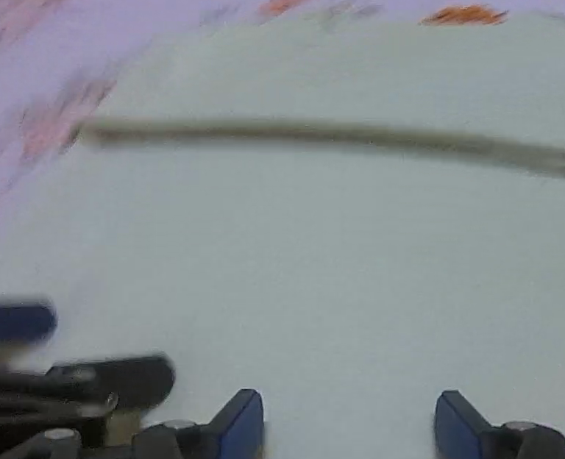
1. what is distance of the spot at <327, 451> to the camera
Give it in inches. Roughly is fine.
6 in
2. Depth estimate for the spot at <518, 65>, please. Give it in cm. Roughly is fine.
29 cm
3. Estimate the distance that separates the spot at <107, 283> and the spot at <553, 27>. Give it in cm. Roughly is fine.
33 cm
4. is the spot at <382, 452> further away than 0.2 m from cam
No
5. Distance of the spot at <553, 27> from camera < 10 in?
No
